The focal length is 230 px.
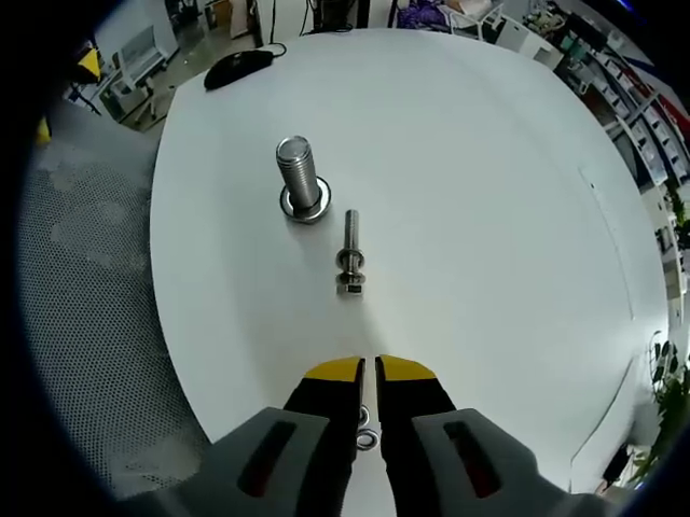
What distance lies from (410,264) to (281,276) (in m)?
0.09

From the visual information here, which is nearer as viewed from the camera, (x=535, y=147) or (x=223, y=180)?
(x=223, y=180)

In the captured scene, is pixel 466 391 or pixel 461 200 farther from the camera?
pixel 461 200

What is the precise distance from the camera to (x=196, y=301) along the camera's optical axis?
0.466 feet

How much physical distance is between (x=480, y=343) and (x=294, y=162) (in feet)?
0.57

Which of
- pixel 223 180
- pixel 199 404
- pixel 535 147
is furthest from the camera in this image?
pixel 535 147

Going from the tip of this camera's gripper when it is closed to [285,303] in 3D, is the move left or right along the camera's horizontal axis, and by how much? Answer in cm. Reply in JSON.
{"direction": "left", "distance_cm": 6.2}

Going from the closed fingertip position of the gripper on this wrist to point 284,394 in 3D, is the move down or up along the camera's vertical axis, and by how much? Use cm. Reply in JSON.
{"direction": "down", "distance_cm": 3.9}

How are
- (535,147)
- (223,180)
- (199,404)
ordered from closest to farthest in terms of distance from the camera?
(199,404) → (223,180) → (535,147)

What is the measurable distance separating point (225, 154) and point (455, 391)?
287mm

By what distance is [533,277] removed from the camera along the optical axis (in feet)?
0.54

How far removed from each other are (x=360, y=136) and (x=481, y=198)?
0.12 m

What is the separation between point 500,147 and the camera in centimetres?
20.4

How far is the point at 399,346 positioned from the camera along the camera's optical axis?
144mm

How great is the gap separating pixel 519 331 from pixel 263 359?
7.91 inches

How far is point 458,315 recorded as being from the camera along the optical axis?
15.2 centimetres

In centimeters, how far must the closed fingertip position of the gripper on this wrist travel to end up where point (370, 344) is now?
1.7

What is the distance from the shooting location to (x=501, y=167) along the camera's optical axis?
7.66 inches

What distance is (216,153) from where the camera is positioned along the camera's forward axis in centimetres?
17.8

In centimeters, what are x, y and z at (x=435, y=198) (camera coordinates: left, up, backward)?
(-6.1, 4.8, -17.6)

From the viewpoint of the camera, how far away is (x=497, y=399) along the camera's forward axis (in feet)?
0.44

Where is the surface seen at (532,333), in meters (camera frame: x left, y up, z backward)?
(-0.151, -0.067, -0.151)

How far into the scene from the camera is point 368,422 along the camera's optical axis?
0.421ft

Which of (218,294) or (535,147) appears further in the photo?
(535,147)

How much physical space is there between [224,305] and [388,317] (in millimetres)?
119

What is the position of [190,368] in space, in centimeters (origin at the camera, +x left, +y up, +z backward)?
(13.5, -8.9, -12.7)

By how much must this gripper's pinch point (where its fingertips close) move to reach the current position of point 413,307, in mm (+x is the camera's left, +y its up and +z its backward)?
(-25, 21, -24)
